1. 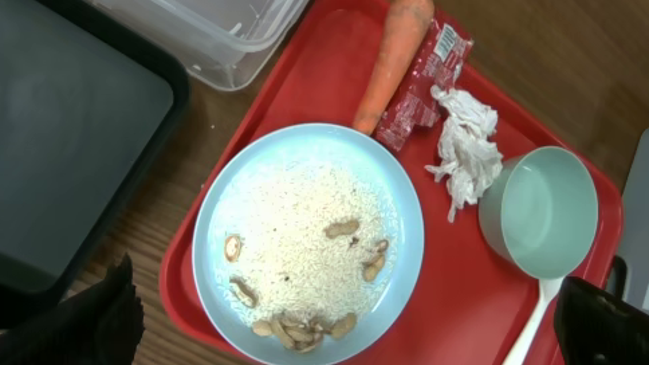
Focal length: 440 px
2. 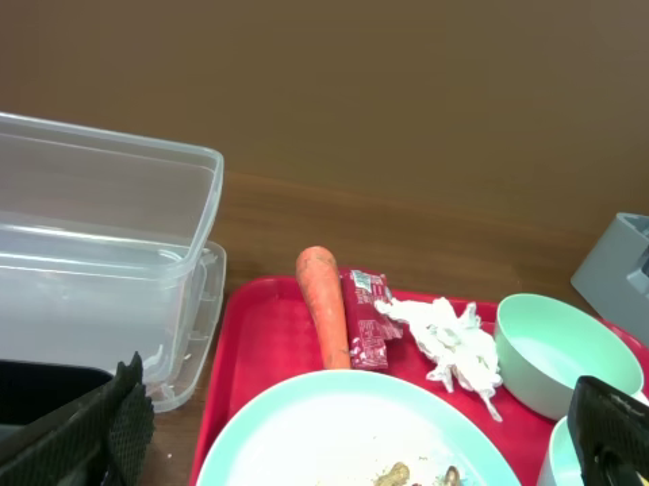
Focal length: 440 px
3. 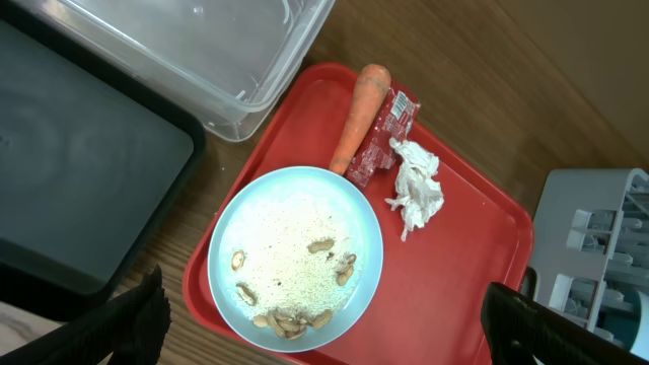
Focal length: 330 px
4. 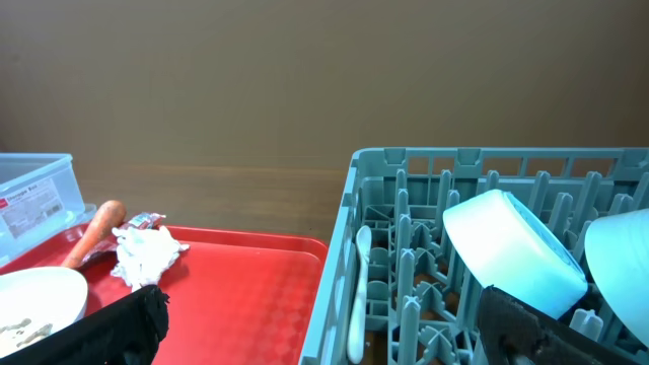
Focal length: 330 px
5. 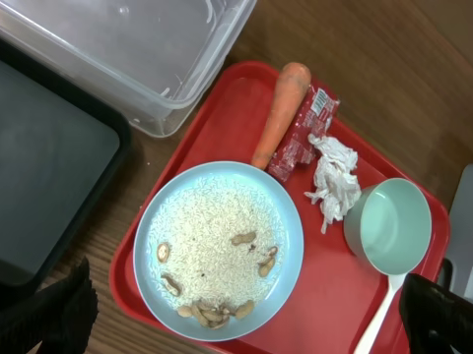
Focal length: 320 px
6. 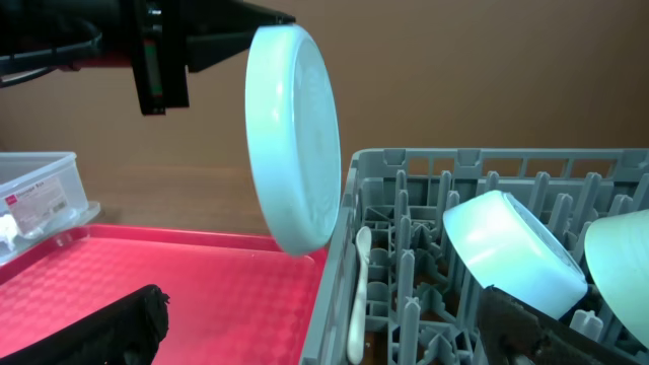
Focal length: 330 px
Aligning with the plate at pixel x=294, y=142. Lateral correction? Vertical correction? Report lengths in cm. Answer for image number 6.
left 1.6, then up 1.2
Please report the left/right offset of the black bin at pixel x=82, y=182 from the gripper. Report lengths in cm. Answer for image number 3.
left 20.9
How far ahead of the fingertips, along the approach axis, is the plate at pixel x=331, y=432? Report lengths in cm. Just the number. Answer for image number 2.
12.6
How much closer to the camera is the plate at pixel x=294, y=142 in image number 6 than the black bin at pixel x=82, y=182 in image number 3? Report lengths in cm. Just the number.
8.8
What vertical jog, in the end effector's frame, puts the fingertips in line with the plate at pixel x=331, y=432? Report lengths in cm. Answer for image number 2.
down 15.8
